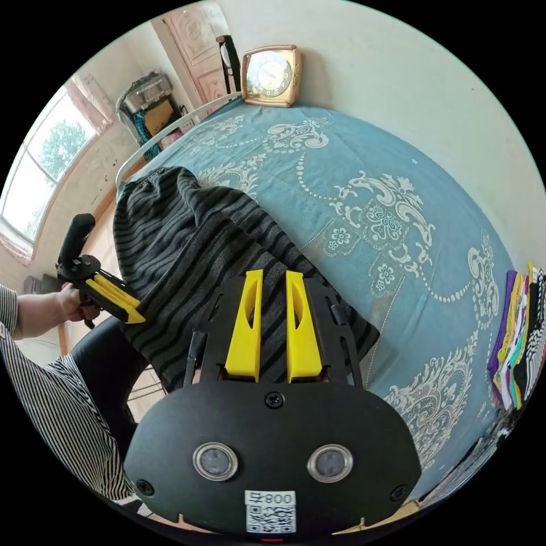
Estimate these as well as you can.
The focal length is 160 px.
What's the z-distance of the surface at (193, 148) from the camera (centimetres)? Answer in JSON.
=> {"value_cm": 54.3}
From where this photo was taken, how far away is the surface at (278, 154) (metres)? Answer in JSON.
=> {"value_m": 0.436}
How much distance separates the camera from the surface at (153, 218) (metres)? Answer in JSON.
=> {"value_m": 0.394}
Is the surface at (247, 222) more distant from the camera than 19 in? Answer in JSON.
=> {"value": false}
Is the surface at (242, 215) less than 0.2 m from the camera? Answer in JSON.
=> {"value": false}
